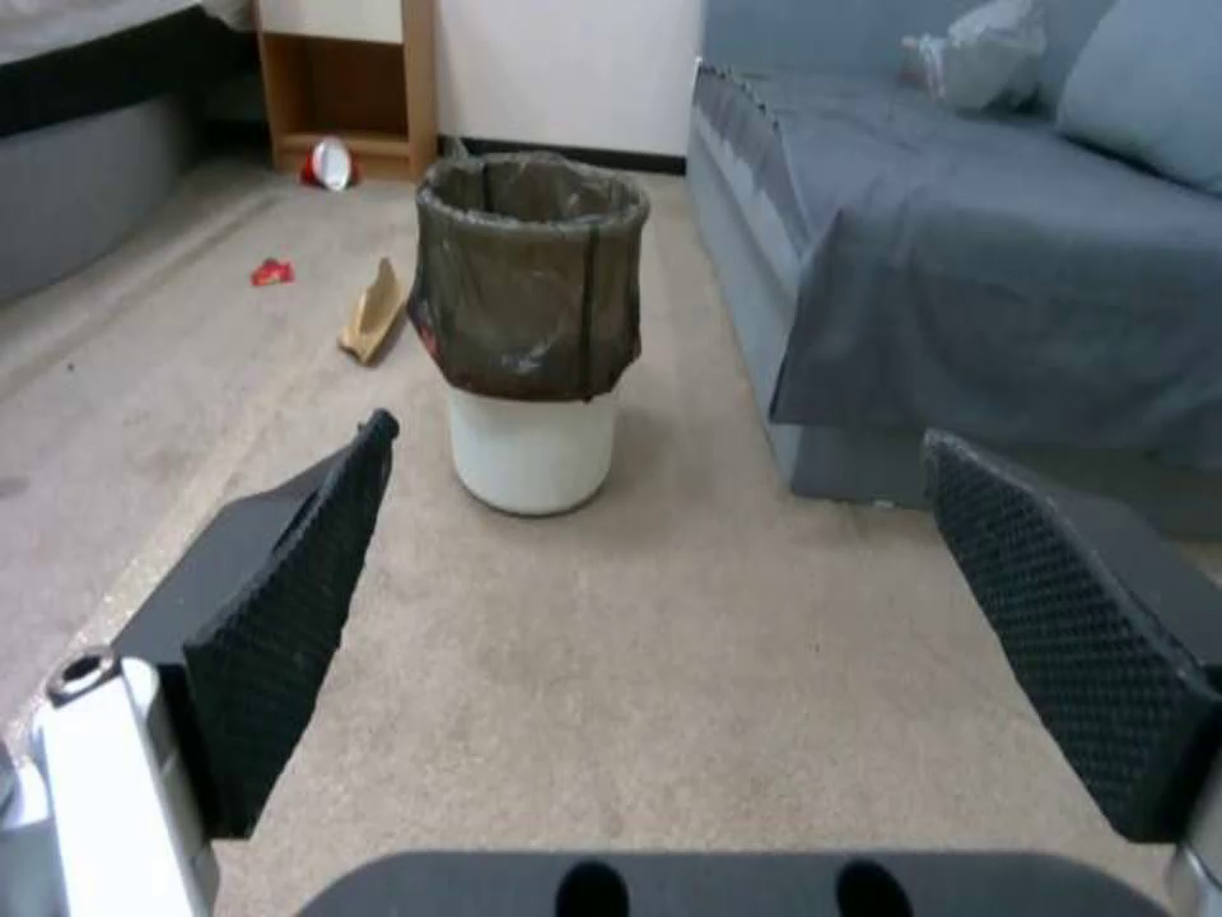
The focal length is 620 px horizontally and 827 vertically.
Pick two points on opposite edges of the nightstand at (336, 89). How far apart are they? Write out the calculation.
True span ≈ 43.0 cm
Edge pixels: (264, 89), (434, 89)
Apparent span = 434 - 264 = 170 px
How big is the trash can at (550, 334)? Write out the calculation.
True span ≈ 23.8 cm
Edge pixels: (415, 326), (640, 340)
Apparent span = √((640 - 415)² + (340 - 326)²) = 225 px
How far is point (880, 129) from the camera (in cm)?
91.1
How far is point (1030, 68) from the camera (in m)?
1.10
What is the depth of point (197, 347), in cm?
91.1
